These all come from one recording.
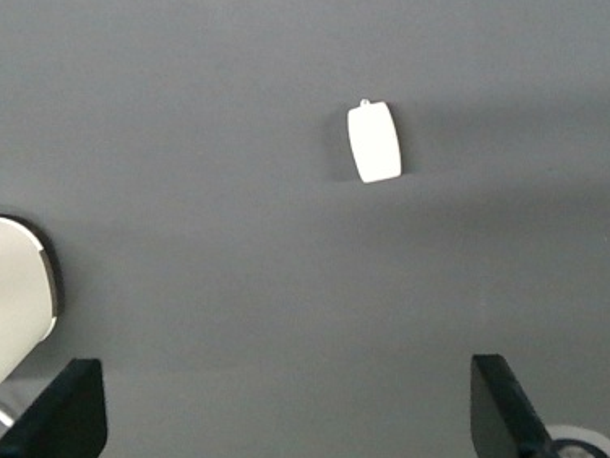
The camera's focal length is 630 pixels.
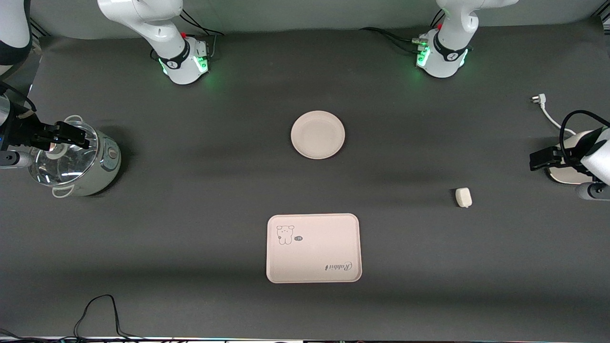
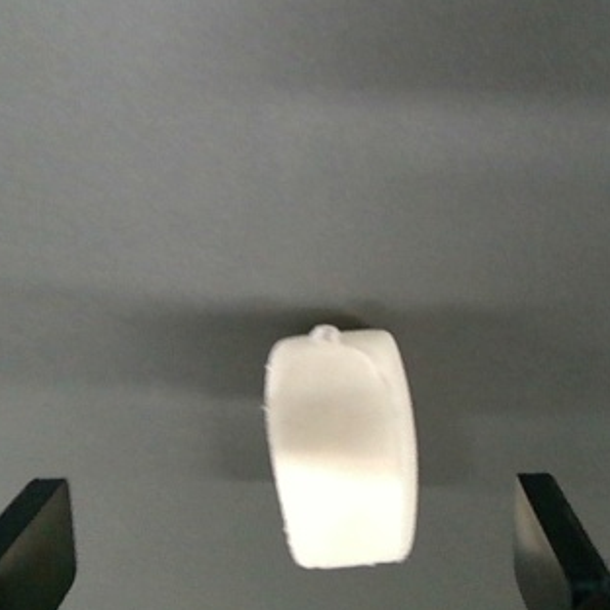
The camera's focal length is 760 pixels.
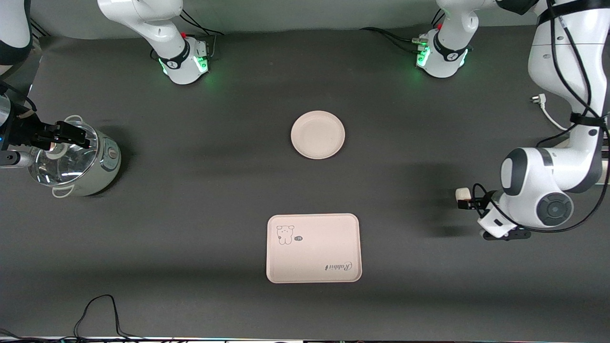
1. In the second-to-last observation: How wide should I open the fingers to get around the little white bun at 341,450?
3.9 centimetres
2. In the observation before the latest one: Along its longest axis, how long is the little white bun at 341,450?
6.6 centimetres
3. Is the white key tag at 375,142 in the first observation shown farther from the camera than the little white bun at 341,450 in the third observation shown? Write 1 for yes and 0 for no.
1
